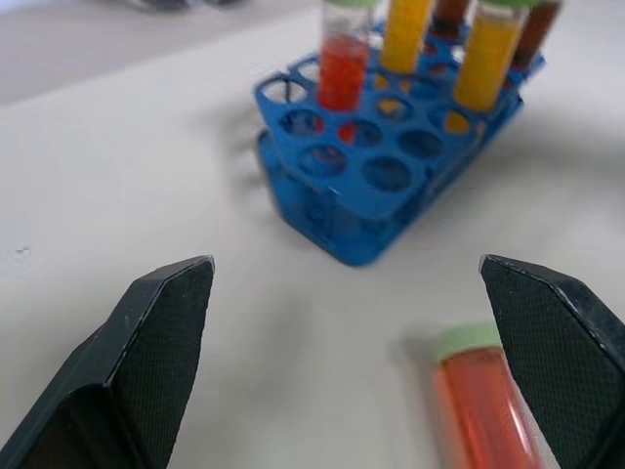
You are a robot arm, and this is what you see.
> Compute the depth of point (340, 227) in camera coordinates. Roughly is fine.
approx. 0.23 m
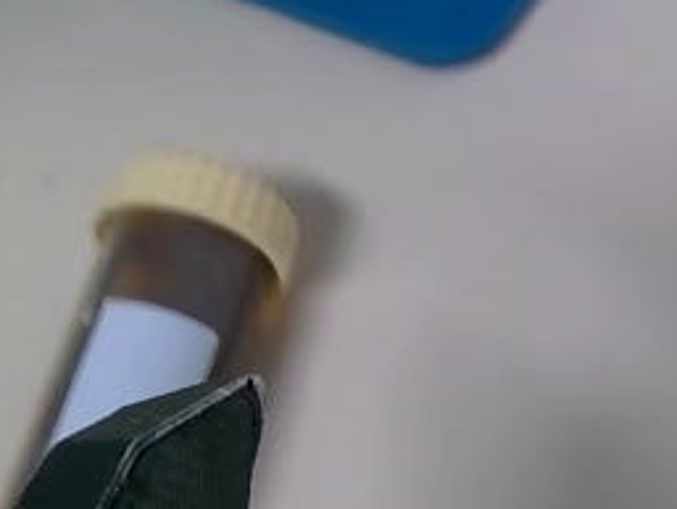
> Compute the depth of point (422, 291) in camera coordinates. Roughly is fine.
approx. 0.19 m
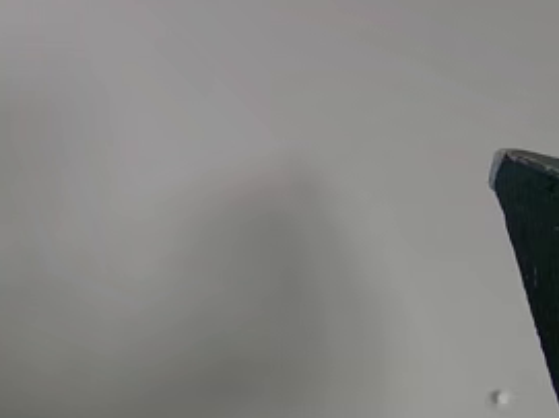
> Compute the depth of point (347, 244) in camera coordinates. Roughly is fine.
approx. 0.14 m
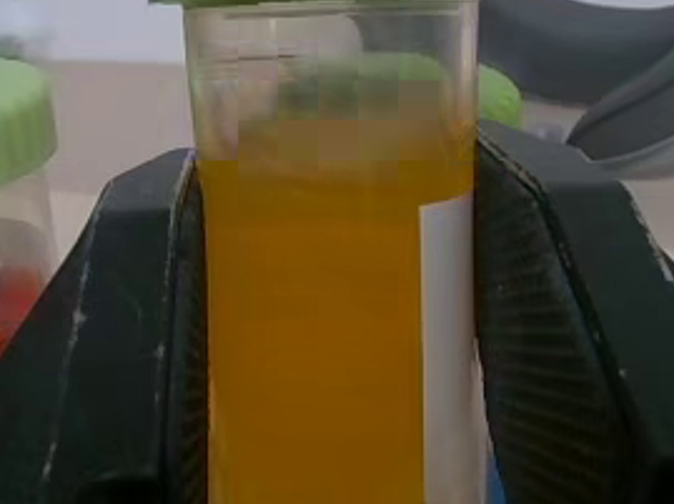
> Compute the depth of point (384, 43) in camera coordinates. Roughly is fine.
approx. 0.08 m
